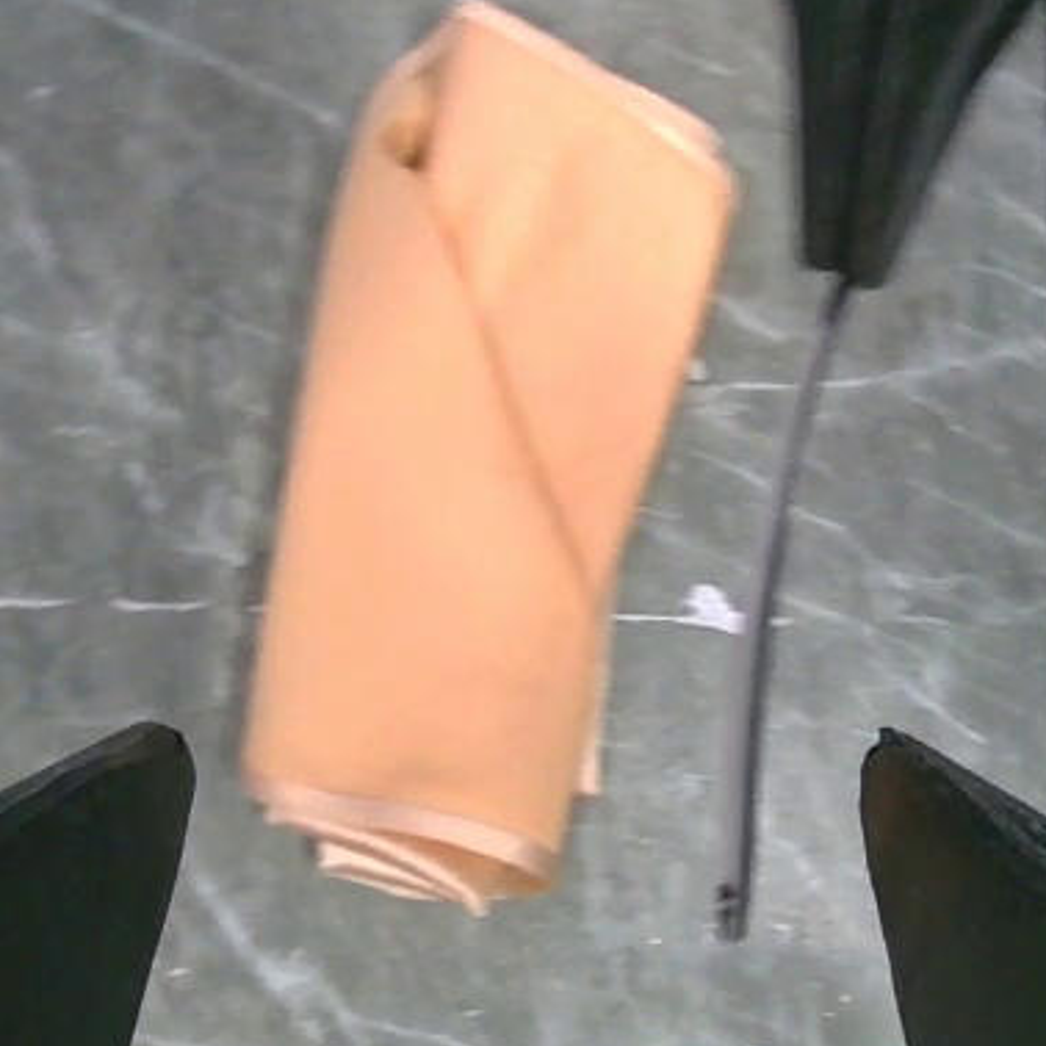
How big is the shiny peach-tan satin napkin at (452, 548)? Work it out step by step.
Physical size ≈ 25.8 cm
Edges: (373, 885), (570, 50)
Size in pixels = √((570 - 373)² + (885 - 50)²) = 858 px
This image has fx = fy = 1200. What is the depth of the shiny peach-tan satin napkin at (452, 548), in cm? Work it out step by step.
Depth = focal length × physical size / size in pixels = 1200 × 25.8 / 858 = 36.1 cm
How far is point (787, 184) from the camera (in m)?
0.413
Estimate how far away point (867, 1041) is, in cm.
39.4
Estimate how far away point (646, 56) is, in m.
0.408
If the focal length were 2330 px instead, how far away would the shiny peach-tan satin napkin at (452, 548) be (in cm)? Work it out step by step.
Depth = focal length × physical size / size in pixels = 2330 × 25.8 / 858 = 70.1 cm
